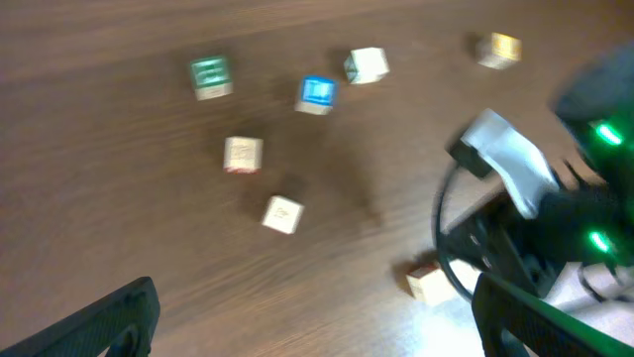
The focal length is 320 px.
Is 40 cm more than the distance from the fingertips to the block at pixel column 210, row 69? Return a boolean.
Answer: true
